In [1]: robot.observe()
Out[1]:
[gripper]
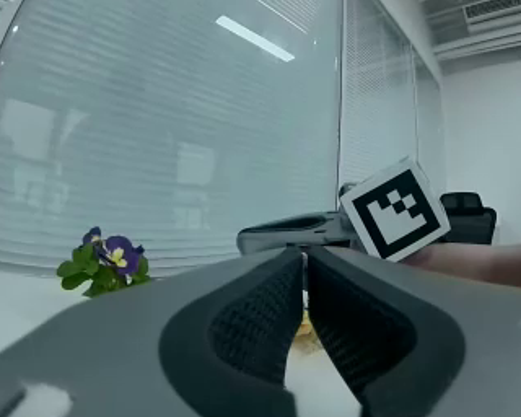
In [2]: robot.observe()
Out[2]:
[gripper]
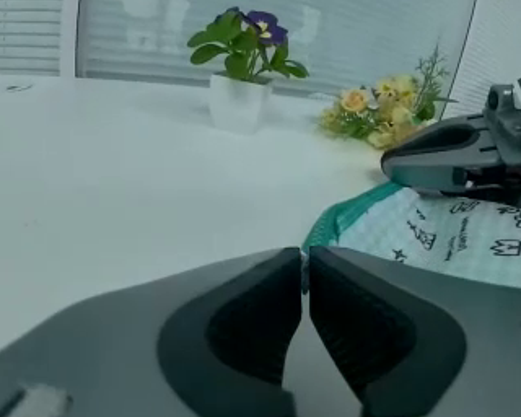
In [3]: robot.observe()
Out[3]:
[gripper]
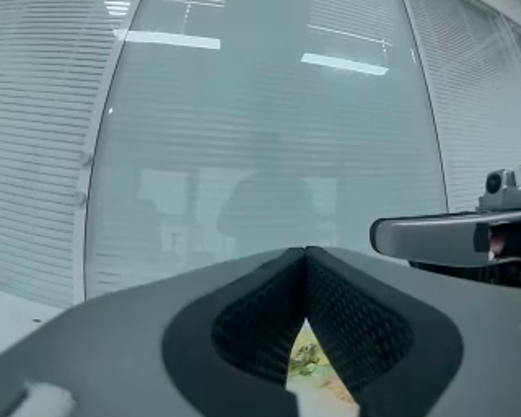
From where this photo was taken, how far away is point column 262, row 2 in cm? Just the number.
62.9
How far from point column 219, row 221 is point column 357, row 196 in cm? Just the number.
38.2
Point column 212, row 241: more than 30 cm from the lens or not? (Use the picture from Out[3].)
Yes.
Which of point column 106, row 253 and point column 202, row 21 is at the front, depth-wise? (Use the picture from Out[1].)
point column 106, row 253
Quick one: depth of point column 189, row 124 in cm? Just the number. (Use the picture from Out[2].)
29.3
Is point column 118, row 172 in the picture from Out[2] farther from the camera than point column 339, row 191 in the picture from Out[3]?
No.
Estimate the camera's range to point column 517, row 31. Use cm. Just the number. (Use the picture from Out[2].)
53.5
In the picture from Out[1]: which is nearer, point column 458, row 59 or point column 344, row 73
point column 344, row 73
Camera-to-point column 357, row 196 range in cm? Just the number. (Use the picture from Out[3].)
67.4
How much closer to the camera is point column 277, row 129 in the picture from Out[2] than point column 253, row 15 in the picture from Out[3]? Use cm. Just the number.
30.0
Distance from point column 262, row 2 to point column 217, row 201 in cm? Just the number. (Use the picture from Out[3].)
66.0
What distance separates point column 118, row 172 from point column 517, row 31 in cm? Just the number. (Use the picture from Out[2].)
148.7
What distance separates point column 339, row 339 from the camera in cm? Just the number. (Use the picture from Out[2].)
9.2
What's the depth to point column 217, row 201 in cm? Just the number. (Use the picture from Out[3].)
63.2
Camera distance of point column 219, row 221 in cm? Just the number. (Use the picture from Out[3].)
63.3
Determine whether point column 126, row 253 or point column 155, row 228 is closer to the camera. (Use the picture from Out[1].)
point column 126, row 253
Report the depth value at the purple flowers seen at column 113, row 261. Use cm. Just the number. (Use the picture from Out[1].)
29.9
